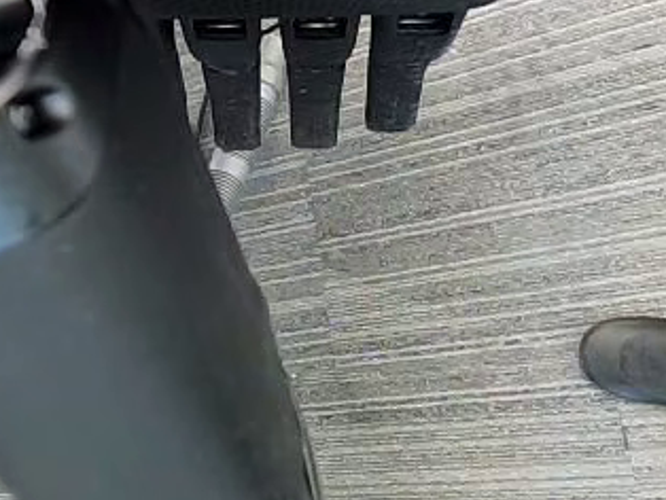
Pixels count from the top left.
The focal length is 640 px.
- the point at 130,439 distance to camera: 9.3cm
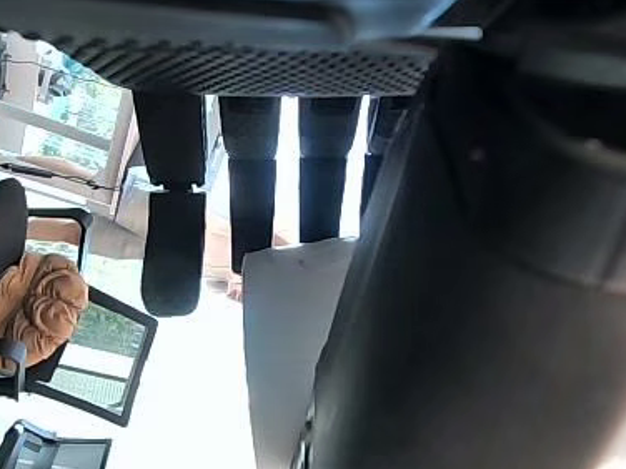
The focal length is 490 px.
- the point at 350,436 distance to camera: 6.3cm
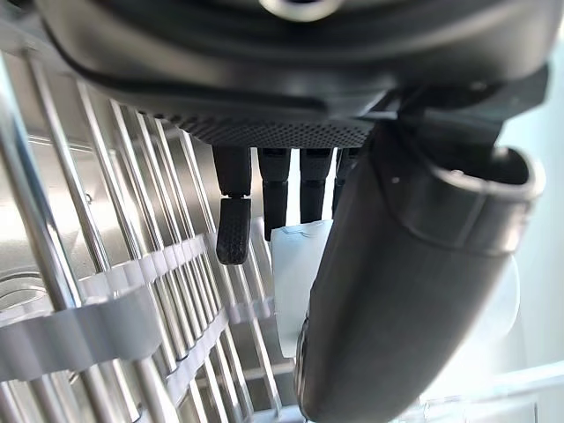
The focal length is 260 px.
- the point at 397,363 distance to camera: 6.1cm
